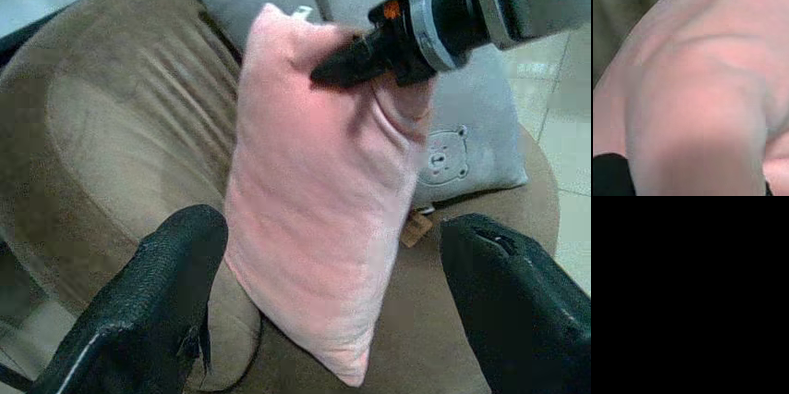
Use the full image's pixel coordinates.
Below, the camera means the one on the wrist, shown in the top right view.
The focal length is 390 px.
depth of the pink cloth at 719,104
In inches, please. 2.7
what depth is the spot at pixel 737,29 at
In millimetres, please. 99
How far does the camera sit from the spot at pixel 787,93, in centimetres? 9.9
